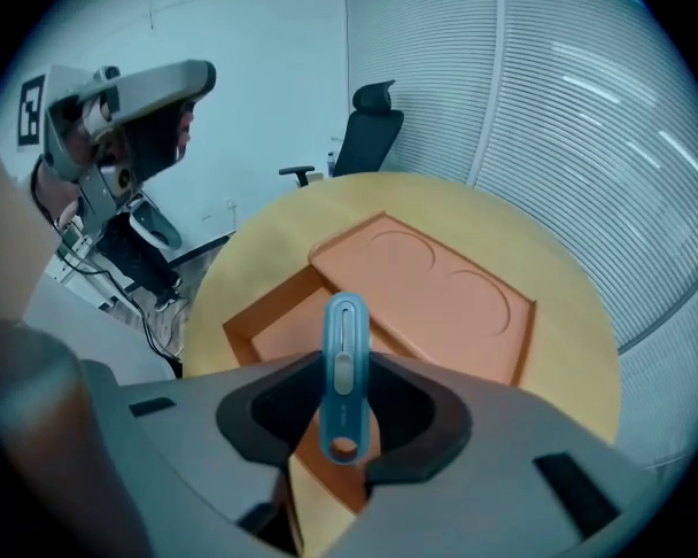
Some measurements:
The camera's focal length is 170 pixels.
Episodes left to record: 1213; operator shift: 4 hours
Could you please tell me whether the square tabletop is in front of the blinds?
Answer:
Yes, but the tabletop is round.
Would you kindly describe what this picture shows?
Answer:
A gripper holds a blue utility knife over an open orange-brown box on a round yellow table, with a black office chair and window blinds behind.
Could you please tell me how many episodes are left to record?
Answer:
1213 episodes
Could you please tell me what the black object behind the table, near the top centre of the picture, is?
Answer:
An office chair
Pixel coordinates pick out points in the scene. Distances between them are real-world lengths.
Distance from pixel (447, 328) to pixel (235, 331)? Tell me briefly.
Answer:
About 238 millimetres apart.
